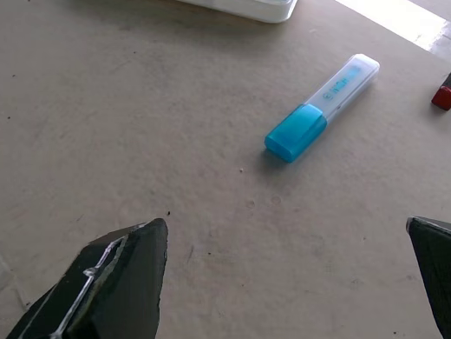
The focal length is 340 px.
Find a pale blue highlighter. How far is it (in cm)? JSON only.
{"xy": [294, 134], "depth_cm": 21.7}
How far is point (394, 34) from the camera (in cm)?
30.0
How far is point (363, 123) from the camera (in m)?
0.239
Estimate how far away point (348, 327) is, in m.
0.164
